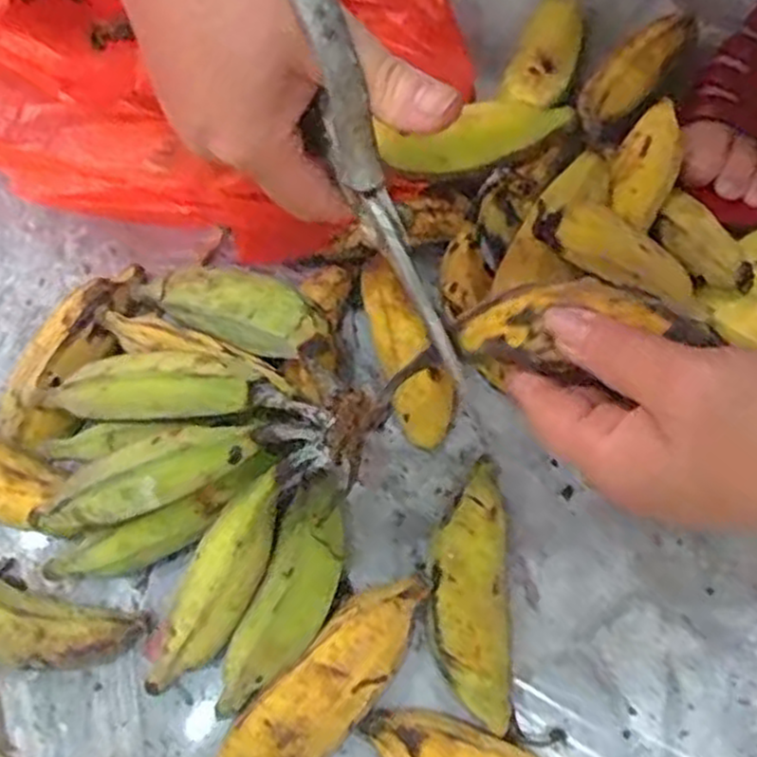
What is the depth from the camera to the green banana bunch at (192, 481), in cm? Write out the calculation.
Edges: (217, 268), (220, 718)
True size across the line of sight ≈ 20.1 cm
Apparent size = √((220 - 217)² + (718 - 268)²) = 450 px
Focal length ≈ 760 px
Distance = focal length × true size / apparent size = 760 × 20.1 / 450 = 33.9 cm
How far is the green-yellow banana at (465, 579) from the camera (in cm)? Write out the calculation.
Edges: (484, 456), (493, 733)
True size across the line of sight ≈ 12.8 cm
Apparent size = √((493 - 484)² + (733 - 456)²) = 277 px
Distance = focal length × true size / apparent size = 760 × 12.8 / 277 = 35.1 cm
